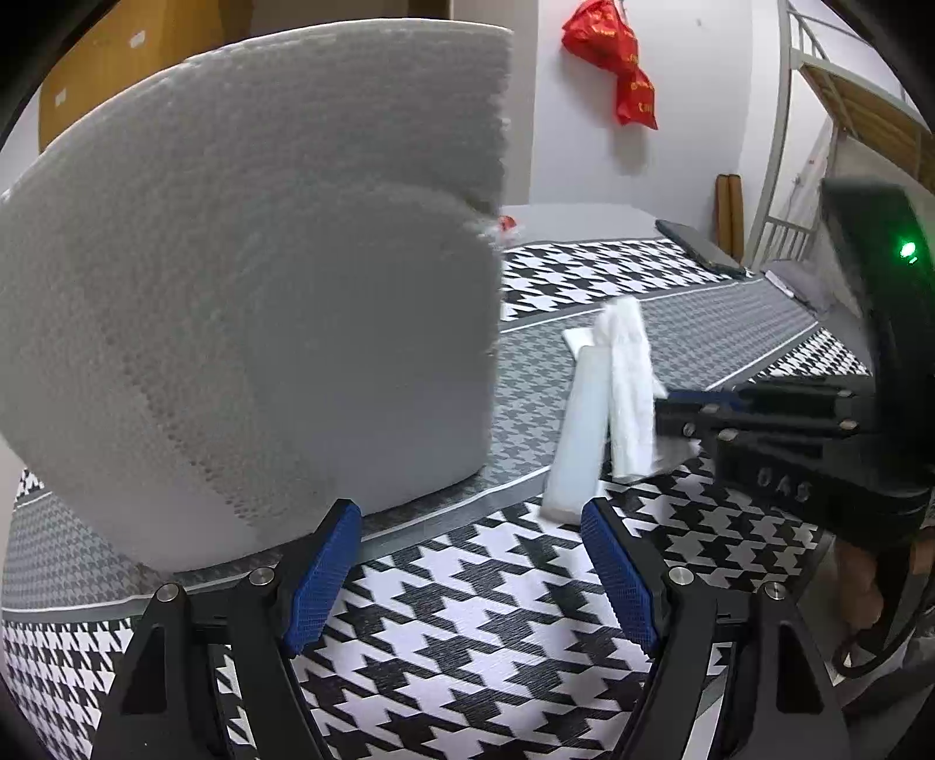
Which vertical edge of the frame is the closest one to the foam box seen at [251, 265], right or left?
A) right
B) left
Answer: B)
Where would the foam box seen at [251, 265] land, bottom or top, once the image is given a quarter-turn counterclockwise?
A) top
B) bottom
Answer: B)
